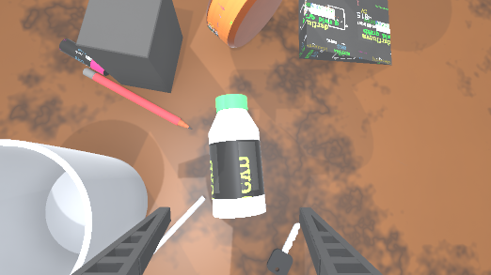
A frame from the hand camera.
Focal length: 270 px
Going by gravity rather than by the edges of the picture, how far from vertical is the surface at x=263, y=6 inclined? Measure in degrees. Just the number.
0
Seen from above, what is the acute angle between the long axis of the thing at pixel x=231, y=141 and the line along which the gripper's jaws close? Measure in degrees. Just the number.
85
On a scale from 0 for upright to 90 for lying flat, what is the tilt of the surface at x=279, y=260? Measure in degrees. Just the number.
90
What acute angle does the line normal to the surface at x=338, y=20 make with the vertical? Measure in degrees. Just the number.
14
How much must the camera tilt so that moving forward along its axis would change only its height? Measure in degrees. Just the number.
9
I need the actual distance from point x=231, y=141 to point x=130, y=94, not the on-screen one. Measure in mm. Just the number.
118
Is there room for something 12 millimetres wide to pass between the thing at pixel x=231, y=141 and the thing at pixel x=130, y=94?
yes
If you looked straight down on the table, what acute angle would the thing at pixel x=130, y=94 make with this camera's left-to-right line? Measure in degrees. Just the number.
28
